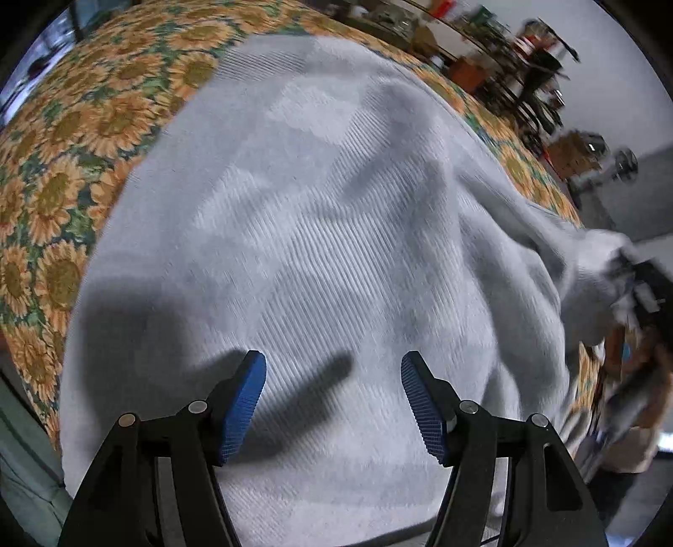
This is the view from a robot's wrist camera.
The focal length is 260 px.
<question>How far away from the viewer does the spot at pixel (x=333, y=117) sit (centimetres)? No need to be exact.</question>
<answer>16 centimetres from the camera.</answer>
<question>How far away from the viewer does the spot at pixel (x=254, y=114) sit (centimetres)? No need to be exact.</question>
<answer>15 centimetres from the camera.</answer>
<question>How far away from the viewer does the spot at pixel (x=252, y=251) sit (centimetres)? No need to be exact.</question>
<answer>13 centimetres from the camera.</answer>
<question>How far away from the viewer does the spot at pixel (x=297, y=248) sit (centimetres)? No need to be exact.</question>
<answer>14 centimetres from the camera.</answer>
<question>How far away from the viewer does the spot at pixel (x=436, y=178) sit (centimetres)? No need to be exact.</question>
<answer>16 centimetres from the camera.</answer>
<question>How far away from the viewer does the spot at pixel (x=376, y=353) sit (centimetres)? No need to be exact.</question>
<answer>15 centimetres from the camera.</answer>
